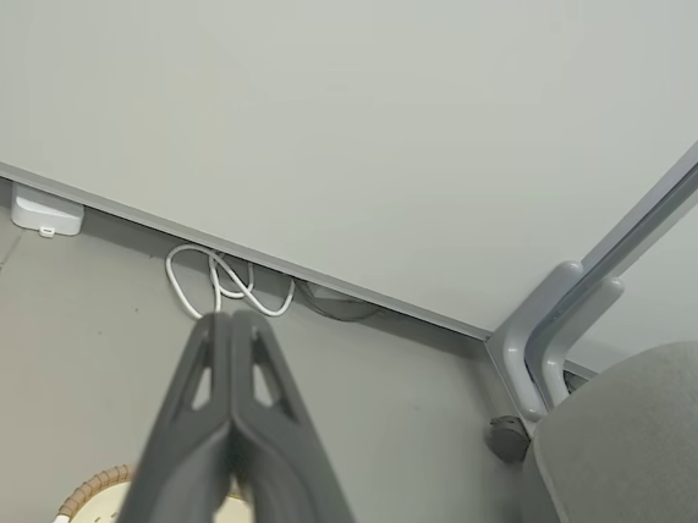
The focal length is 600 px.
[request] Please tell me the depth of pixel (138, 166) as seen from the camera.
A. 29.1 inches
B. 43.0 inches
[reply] A
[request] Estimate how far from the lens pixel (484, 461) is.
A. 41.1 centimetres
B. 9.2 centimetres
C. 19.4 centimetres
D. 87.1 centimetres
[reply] D
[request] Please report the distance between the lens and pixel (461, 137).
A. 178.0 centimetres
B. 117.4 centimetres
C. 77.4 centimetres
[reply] C
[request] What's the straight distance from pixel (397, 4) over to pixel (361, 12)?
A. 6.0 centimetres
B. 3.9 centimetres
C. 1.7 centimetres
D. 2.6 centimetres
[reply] B
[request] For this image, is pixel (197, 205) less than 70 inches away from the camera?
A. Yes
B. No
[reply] A
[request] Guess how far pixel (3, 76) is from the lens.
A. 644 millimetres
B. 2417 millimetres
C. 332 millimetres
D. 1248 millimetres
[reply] A
